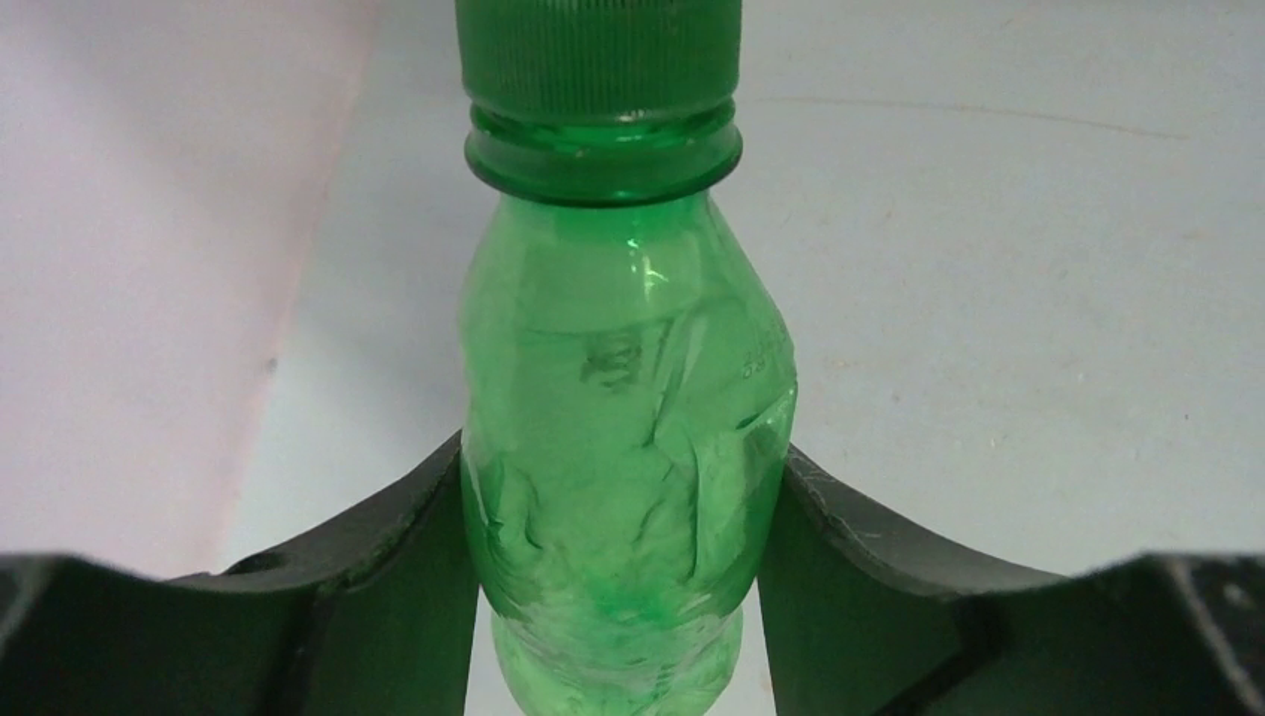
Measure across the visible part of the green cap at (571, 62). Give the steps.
Actual span ≈ 2.8 cm
Opposite edges: (463, 62), (737, 62)
Apparent span = 737 - 463 = 274 px
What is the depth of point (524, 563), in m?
0.094
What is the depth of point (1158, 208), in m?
0.248
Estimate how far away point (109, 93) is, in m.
0.481
